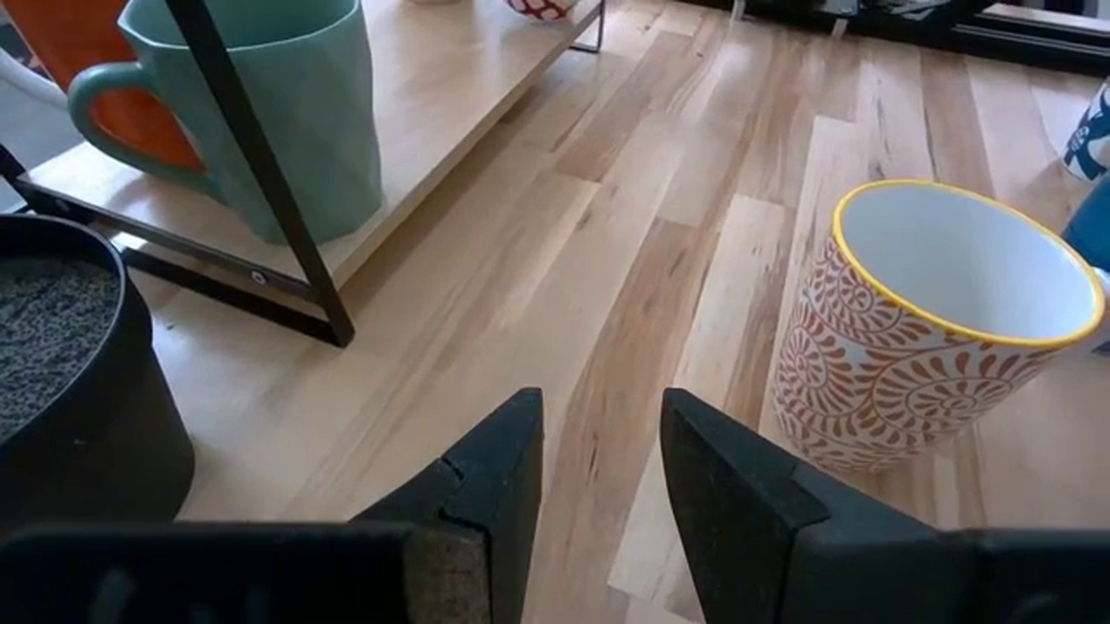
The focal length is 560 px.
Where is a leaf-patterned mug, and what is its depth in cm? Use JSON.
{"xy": [927, 330], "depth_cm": 17.4}
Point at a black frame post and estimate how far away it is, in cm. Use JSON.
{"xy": [261, 165], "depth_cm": 19.4}
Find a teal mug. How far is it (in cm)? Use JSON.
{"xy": [276, 104], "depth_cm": 21.6}
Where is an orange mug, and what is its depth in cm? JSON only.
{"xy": [78, 51], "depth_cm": 25.4}
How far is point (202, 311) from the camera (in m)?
0.298
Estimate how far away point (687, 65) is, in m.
0.527
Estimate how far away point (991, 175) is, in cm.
42.3
